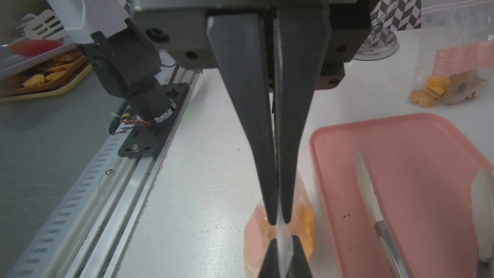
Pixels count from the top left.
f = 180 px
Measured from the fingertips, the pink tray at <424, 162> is 274 mm away.
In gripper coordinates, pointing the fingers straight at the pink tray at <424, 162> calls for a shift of 216 mm right and 51 mm down.
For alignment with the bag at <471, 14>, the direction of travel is right.
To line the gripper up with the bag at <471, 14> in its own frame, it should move 297 mm right and 128 mm up.
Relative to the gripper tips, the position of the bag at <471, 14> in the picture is higher.
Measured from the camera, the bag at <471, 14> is 273 mm away.
